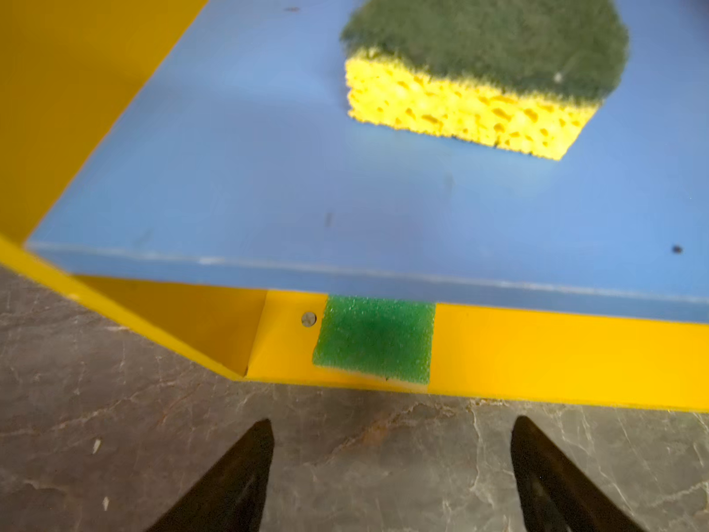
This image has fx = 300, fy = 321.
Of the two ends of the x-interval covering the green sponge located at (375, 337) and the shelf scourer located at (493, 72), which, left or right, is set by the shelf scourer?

right

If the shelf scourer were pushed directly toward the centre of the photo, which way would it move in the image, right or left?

left

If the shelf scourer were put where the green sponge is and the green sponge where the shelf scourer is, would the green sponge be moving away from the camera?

no

